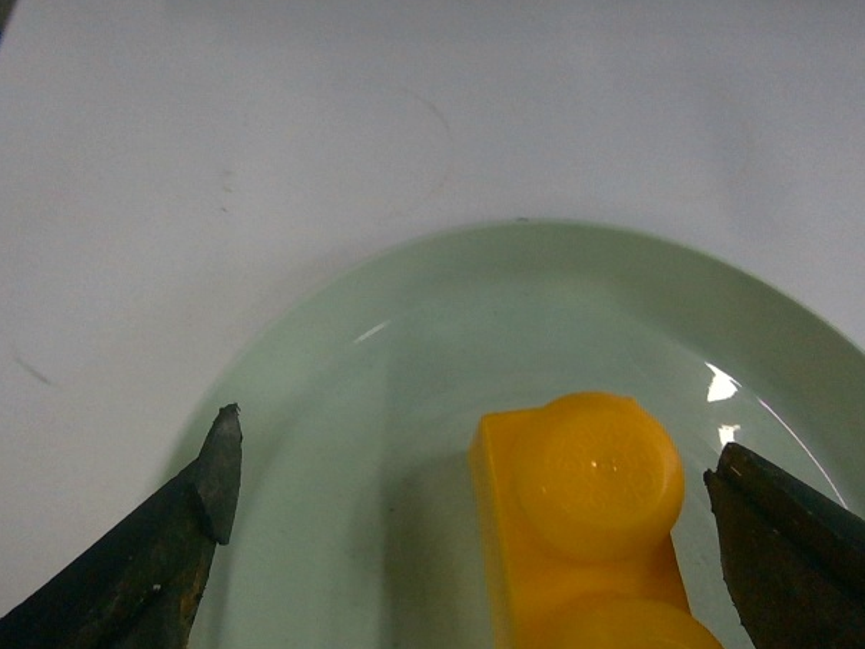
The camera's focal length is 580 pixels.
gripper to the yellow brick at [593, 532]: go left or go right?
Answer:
right
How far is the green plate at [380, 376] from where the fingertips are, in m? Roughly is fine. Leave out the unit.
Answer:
0.06
